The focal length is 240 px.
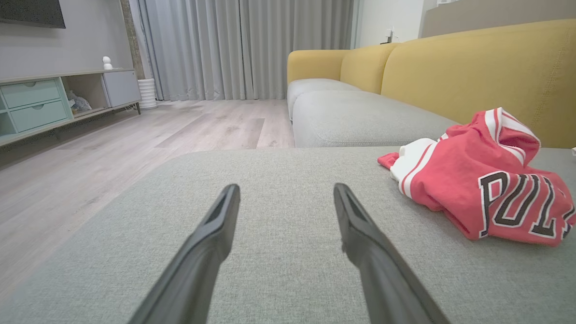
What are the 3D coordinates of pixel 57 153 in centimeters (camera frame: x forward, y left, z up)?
(158.9, 162.3, 6.1)

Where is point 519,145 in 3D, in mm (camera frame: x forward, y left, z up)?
(271, -275, 20)

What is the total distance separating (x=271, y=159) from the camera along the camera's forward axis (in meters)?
0.439

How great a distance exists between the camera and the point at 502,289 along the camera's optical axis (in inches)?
7.37

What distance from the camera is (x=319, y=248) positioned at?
231mm

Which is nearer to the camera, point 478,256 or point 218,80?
point 478,256

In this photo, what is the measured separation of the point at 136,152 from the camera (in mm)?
1587

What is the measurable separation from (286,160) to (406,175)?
0.684ft

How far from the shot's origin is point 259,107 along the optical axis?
3126 millimetres

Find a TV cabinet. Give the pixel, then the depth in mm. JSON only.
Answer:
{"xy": [35, 105], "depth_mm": 1526}

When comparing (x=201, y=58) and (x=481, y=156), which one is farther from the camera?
(x=201, y=58)

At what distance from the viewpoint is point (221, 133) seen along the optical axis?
1999 mm

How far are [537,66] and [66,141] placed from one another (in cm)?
276.2

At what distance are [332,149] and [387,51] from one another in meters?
1.470

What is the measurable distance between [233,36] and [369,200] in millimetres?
3831

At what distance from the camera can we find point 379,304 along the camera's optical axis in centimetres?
6.1

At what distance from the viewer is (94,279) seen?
0.207 m

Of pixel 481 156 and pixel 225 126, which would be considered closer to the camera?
pixel 481 156

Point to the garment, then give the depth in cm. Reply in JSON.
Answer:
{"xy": [484, 182], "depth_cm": 21.7}
